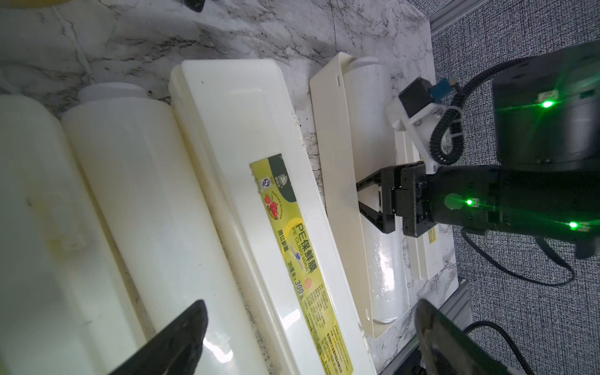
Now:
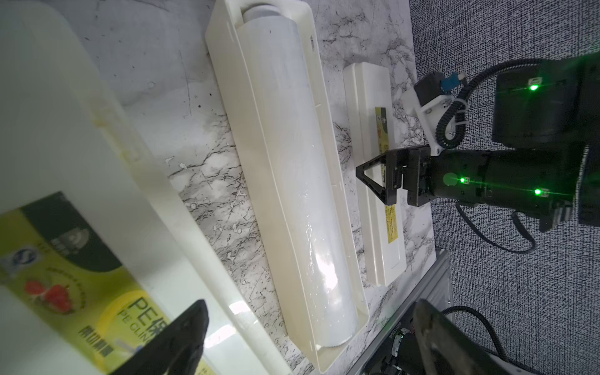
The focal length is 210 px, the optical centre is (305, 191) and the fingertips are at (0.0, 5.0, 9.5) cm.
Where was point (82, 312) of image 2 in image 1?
[280, 221]
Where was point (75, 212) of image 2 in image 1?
[284, 165]
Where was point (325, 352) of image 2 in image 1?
[378, 326]
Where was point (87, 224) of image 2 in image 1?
[287, 173]
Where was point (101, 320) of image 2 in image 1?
[286, 229]
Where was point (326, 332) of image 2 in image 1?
[380, 307]
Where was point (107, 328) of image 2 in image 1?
[287, 235]
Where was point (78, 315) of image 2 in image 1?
[278, 222]
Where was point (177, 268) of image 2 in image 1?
[315, 212]
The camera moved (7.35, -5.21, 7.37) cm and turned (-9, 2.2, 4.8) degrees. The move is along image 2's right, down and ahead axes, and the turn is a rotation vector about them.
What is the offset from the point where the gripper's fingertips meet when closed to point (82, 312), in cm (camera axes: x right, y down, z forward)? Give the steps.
In image 1: (280, 221)
Lens distortion: small
Corrected for the turn = (280, 221) rotated by (9, -2.2, -4.8) degrees = (273, 190)
Shift in x = 273 - 82 = 191 px
Pixels from centre = 273 - 305 = -32 px
Depth = (focal length * move right - pixels from centre * move ahead) / shift = (210 * 7.35 - (-32) * 7.37) / 191 = (1543.5 - (-235.84)) / 191 = 1779.34 / 191 = 9.3 cm
Right of the camera ~ -10.0 cm
Down from the camera ~ 5.0 cm
From the fingertips = (right, down, depth) - fingertips = (-10.0, 5.0, 9.3) - (0.0, 5.0, 9.5) = (-10.0, 0.0, -0.2) cm
Between the fingers? no
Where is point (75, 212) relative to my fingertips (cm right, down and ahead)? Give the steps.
In image 1: (284, 165)
Lens distortion: small
Corrected for the turn = (284, 165) rotated by (9, -2.2, -4.8) degrees = (271, 133)
Shift in x = 271 - 75 = 196 px
Pixels from centre = 271 - 305 = -34 px
Depth = (focal length * move right - pixels from centre * move ahead) / shift = (210 * 7.35 - (-34) * 7.37) / 196 = (1543.5 - (-250.58)) / 196 = 1794.08 / 196 = 9.2 cm
Right of the camera ~ -10.2 cm
Down from the camera ~ 0.8 cm
From the fingertips = (right, down, depth) - fingertips = (-10.2, 0.8, 9.2) - (0.0, 5.0, 9.5) = (-10.2, -4.2, -0.3) cm
Between the fingers? no
